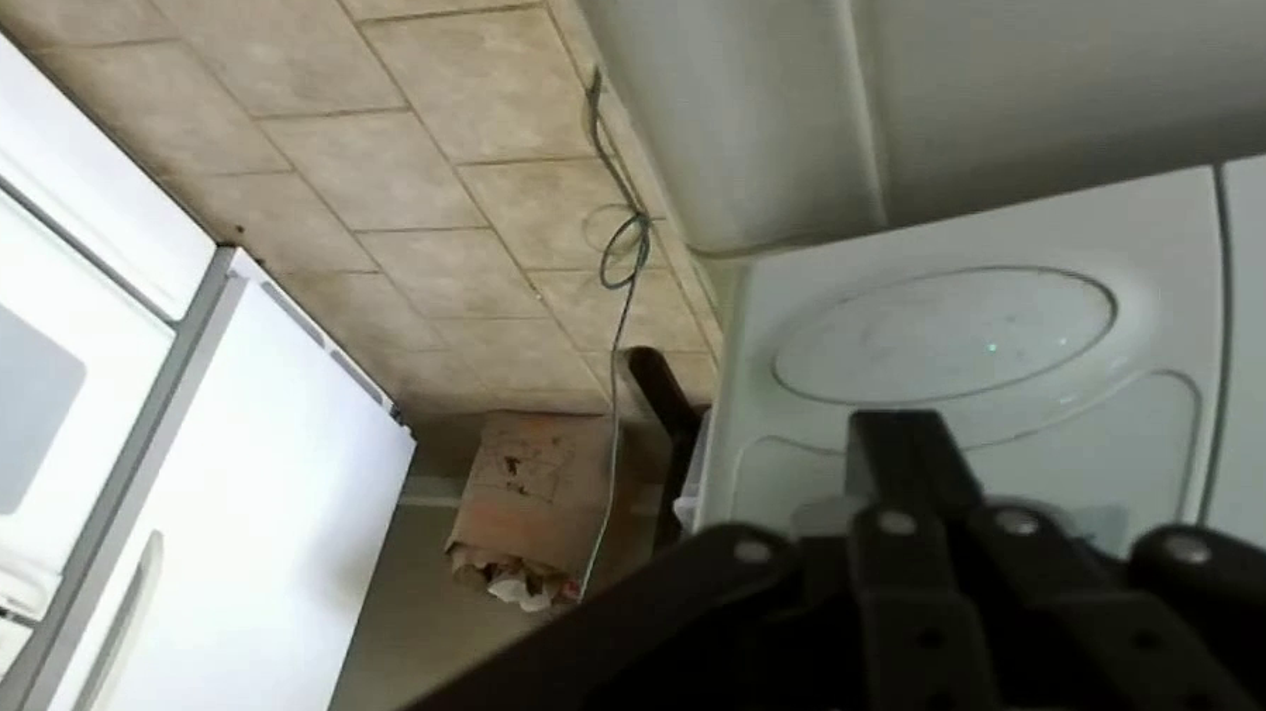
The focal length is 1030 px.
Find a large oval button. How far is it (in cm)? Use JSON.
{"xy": [941, 337], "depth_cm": 18.9}
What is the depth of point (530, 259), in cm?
204.2
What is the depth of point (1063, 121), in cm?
20.2
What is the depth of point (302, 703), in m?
2.351
